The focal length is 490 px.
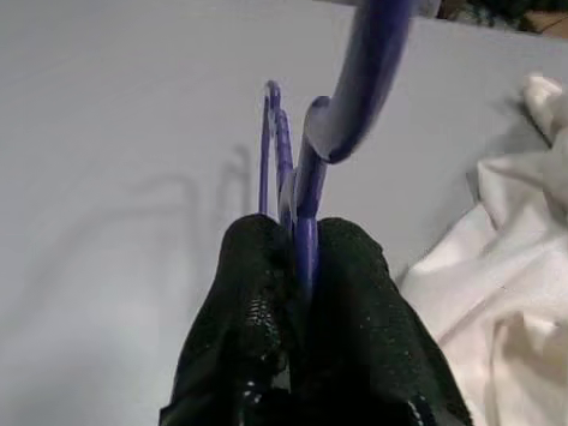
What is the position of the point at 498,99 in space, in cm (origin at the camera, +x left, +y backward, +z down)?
(-18.1, -41.3, -9.6)

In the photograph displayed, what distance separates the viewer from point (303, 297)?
7.6cm

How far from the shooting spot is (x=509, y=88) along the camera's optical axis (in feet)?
1.417

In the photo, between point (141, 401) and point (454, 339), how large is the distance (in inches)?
4.43

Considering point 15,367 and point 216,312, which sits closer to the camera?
point 216,312

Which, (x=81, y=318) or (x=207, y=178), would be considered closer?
(x=81, y=318)

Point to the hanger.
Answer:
(358, 60)

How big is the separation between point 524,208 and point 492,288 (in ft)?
0.222

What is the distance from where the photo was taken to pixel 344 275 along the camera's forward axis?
0.074 meters

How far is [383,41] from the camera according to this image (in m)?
0.053

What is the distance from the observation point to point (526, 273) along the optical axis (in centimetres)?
20.9

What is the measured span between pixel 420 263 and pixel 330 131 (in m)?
0.173

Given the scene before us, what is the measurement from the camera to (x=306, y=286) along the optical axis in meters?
0.077

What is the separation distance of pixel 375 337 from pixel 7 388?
0.512 ft

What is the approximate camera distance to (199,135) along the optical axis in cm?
31.3

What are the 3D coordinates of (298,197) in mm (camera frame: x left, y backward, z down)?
(-2, -81, -3)

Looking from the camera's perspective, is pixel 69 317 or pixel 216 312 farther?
pixel 69 317

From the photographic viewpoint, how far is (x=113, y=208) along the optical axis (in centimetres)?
24.8
